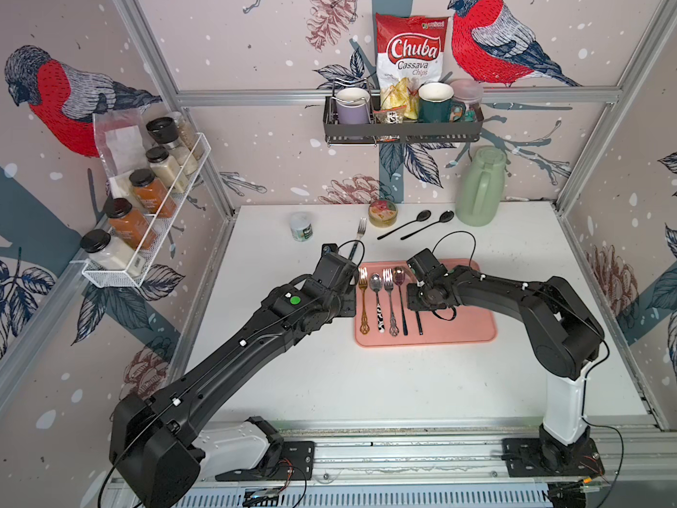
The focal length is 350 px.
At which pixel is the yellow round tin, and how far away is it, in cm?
(382, 213), 117.0 cm
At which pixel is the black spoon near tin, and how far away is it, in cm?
(425, 214), 120.3 cm
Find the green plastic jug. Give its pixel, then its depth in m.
(479, 195), 1.022 m
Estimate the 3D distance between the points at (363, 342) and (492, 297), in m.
0.420
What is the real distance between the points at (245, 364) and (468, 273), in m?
0.447
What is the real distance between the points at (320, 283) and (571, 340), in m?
0.394
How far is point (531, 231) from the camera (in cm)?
117.1
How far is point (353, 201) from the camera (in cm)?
126.7
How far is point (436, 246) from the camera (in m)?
0.919
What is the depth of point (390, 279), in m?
1.029
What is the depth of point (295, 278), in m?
0.588
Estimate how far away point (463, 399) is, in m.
0.829
